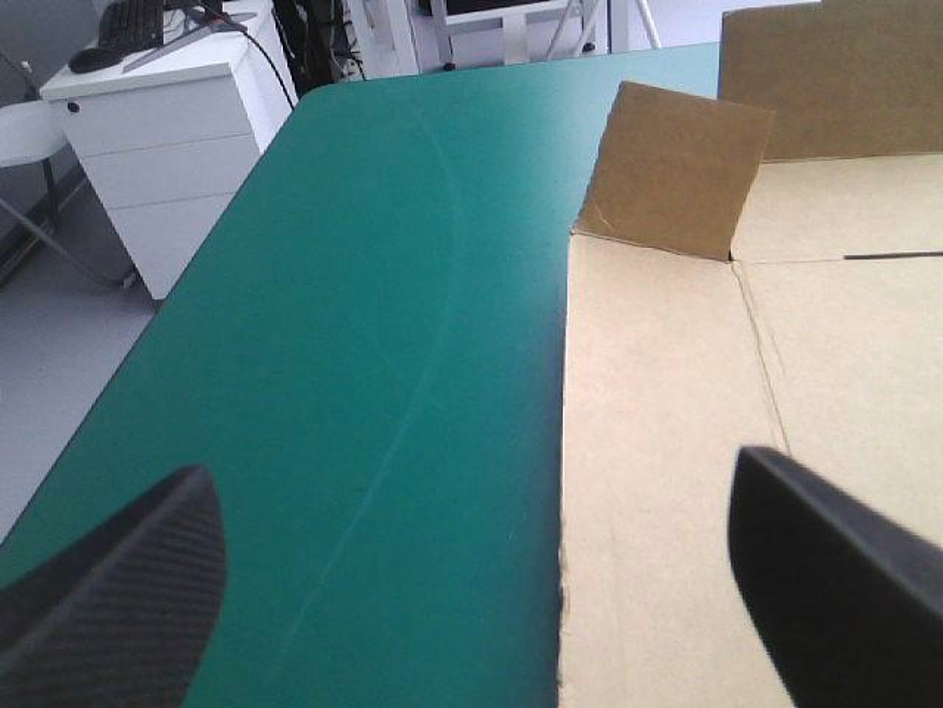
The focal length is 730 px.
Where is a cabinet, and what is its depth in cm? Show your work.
Pixel: (177, 133)
Endpoints: (94, 192), (292, 84)
Span in pixels = √((292 - 94)² + (192 - 84)²) = 226 px
Physical span ≈ 52.7 cm
Depth = focal length · physical span / span in pixels = 730 · 52.7 / 226 = 170.2 cm
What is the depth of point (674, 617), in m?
0.28
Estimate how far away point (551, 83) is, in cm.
67.2
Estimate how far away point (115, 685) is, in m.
0.09
